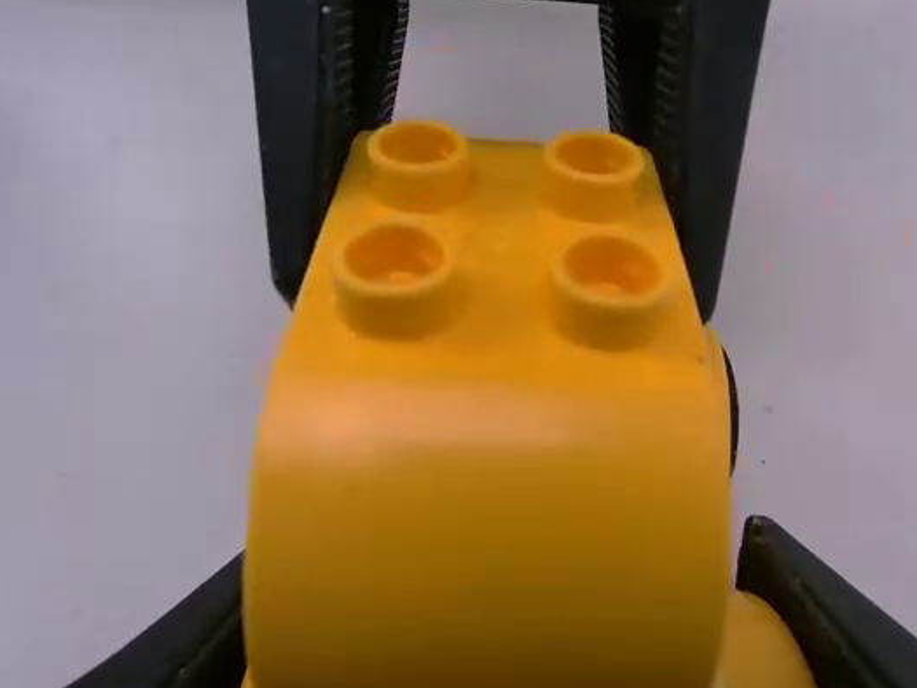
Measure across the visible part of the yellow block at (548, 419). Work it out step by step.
Actual span ≈ 3.4 cm
Edges: (262, 419), (729, 419)
Apparent span = 729 − 262 = 467 px
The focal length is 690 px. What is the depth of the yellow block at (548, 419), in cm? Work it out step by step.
Distance from the camera = focal length × actual span ÷ apparent span = 690 × 3.4 ÷ 467 = 5.0 cm
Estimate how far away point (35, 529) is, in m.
0.106
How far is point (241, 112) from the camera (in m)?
0.190
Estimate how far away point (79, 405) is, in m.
0.122
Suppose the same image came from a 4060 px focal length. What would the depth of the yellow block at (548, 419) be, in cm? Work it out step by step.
Distance from the camera = focal length × actual span ÷ apparent span = 4060 × 3.4 ÷ 467 = 29.6 cm
